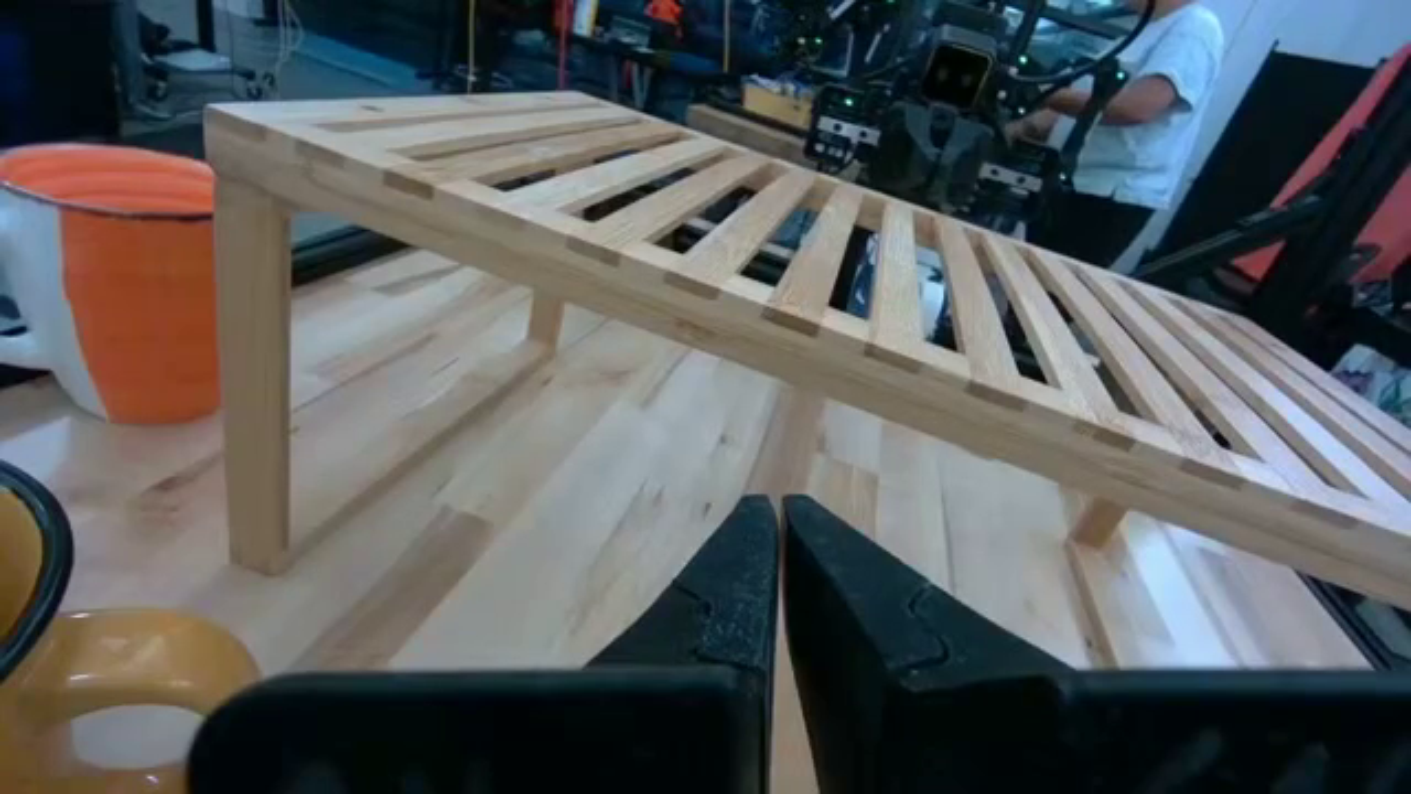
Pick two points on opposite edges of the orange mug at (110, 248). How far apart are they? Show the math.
Actual span ≈ 12.6 cm
Edges: (110, 146), (110, 420)
Span in pixels = 420 − 146 = 274 px
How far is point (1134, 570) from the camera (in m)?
0.489
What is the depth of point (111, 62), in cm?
276.9
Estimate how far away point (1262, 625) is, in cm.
47.4
